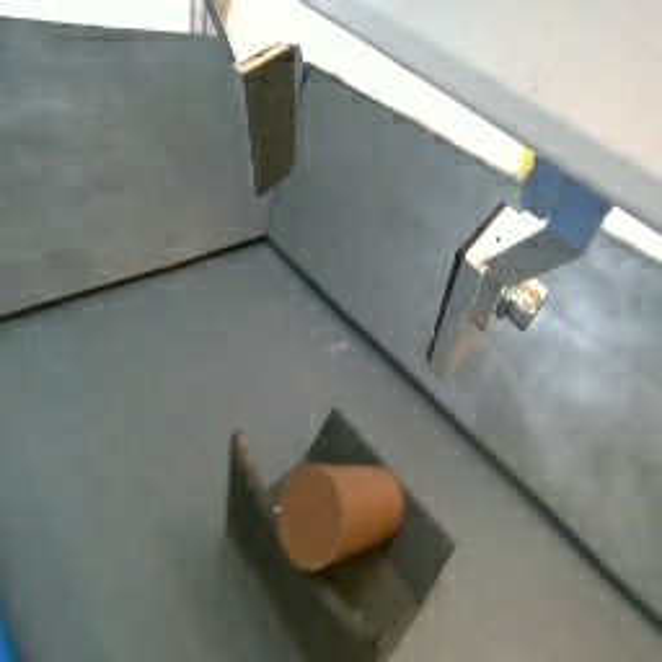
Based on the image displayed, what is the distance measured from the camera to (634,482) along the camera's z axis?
1.092ft

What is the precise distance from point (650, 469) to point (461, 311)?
33.6cm

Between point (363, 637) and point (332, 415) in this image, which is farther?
point (332, 415)

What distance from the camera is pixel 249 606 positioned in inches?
10.23

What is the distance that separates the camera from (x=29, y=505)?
10.68 inches

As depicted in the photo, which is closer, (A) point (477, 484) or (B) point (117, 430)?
(B) point (117, 430)

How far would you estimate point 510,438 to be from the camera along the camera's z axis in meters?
0.376

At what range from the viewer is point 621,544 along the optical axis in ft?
1.069

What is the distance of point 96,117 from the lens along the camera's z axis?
424 millimetres

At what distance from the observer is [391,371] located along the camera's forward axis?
440mm

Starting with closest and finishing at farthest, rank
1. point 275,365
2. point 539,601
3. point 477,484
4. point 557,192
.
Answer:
point 557,192 → point 539,601 → point 477,484 → point 275,365

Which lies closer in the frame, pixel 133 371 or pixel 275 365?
pixel 133 371

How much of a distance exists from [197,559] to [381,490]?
0.422ft

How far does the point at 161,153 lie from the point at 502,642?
0.482m

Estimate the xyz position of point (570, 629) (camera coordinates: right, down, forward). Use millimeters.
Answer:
(181, 163, 293)

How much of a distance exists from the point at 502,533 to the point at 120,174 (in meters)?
0.460

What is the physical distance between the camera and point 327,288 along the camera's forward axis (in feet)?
1.619

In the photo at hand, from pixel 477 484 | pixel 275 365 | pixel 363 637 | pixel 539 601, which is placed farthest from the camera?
pixel 275 365

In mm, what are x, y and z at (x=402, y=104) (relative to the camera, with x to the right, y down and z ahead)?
(120, -261, 612)

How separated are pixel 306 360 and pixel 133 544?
0.206 metres

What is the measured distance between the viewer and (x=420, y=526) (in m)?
0.285

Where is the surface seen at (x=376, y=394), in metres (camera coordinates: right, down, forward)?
(0.054, 0.046, 0.411)

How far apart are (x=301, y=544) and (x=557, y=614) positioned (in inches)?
8.59
